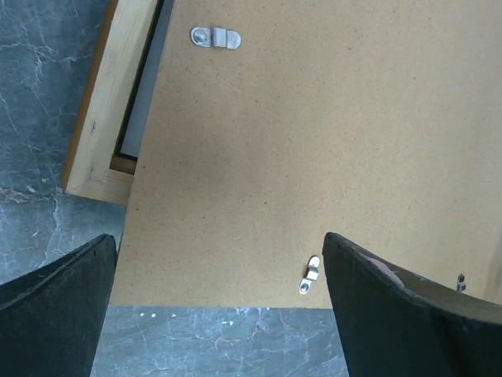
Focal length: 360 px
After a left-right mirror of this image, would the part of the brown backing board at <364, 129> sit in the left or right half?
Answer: Left
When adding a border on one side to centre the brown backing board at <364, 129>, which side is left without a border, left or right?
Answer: Left
